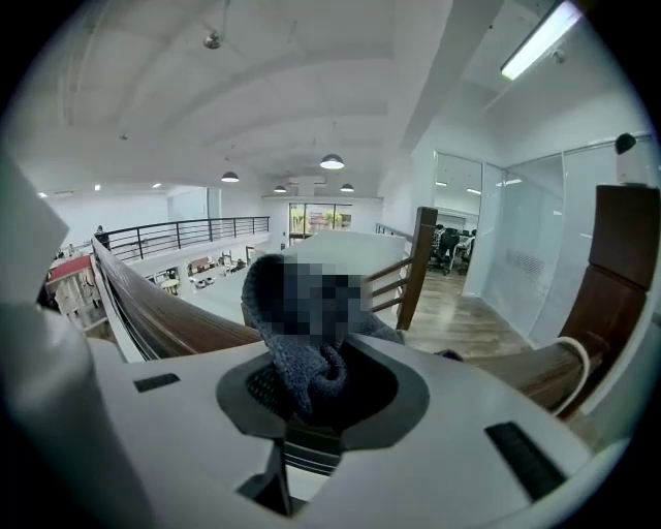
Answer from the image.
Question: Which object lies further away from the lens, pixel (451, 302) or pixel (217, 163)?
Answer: pixel (217, 163)

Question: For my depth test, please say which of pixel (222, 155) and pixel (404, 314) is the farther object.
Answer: pixel (222, 155)

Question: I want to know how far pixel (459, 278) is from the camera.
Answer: 10.6 ft

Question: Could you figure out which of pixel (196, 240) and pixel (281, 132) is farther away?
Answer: pixel (196, 240)

